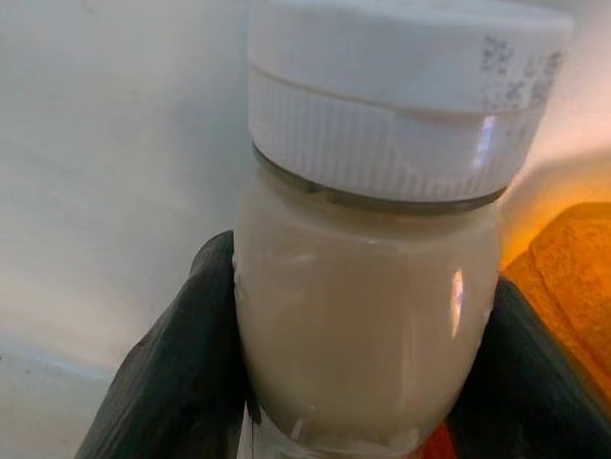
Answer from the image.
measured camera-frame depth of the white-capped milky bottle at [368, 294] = 6 cm.
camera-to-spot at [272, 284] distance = 6 cm.
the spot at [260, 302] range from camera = 6 cm.
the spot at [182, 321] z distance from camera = 6 cm.
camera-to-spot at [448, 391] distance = 6 cm.
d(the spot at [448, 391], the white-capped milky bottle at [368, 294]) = 2 cm.
